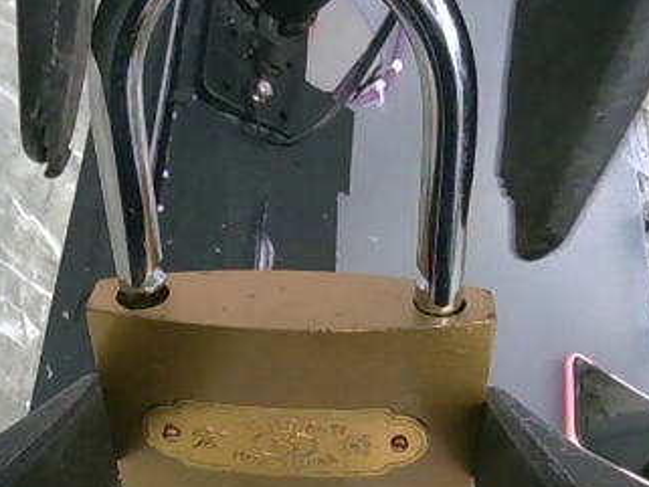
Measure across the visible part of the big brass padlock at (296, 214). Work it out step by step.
True size ≈ 5.4 cm
Edge pixels: (108, 214), (466, 214)
Apparent size = 466 − 108 = 358 px
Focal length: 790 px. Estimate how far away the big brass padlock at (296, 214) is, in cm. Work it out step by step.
Distance from the camera = focal length × true size ÷ apparent size = 790 × 5.4 ÷ 358 = 11.9 cm
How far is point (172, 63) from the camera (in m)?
0.44
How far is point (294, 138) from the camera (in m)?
0.47
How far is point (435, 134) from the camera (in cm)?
10.9
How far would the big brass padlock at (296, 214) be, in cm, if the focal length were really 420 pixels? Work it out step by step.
Distance from the camera = focal length × true size ÷ apparent size = 420 × 5.4 ÷ 358 = 6.3 cm
